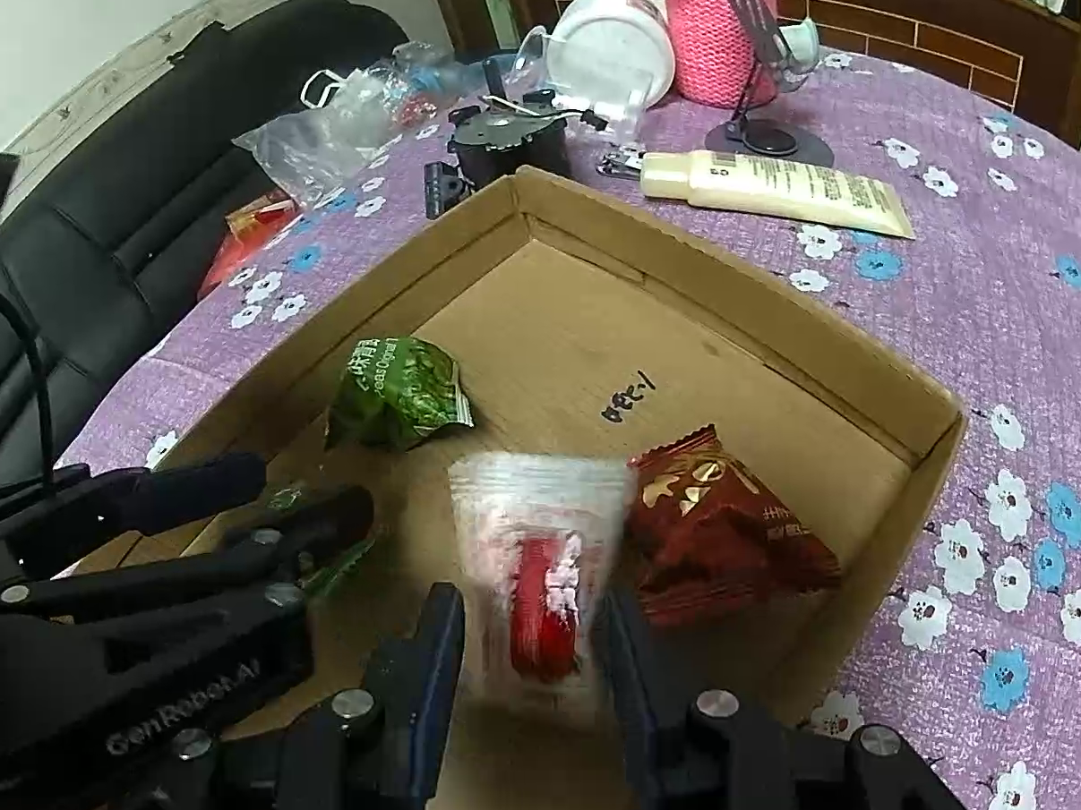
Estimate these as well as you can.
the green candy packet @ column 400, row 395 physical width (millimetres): 42
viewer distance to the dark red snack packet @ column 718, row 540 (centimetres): 12.3
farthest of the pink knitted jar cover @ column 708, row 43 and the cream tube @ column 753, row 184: pink knitted jar cover
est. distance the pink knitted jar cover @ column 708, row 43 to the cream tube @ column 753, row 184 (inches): 5.5
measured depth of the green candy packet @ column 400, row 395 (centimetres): 16.9
